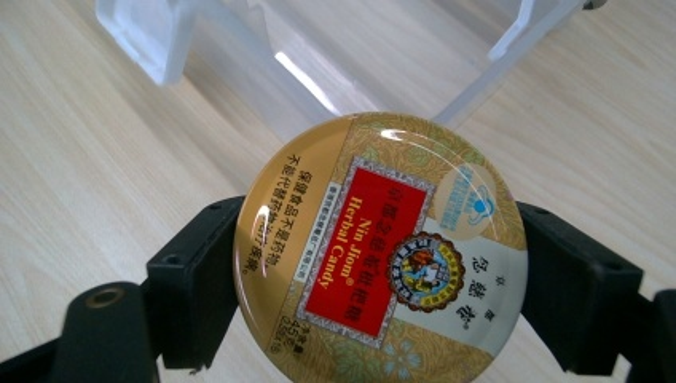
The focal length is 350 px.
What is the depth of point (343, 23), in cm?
27.3
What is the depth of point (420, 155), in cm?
7.4
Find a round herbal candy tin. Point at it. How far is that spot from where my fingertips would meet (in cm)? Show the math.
Where the fingertips would meet: pixel (364, 211), depth ~ 11.2 cm
Round herbal candy tin: pixel (381, 259), depth ~ 7.1 cm
Ahead = object depth - fingertip depth = 7.1 - 11.2 = -4.1 cm
Right of the fingertips ~ 0.0 cm
Down from the fingertips ~ 0.7 cm
Total distance = sqrt(ahead**2 + right**2 + down**2) = sqrt((-4.1)**2 + 0.0**2 + 0.7**2) = 4.2 cm
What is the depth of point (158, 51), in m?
0.188
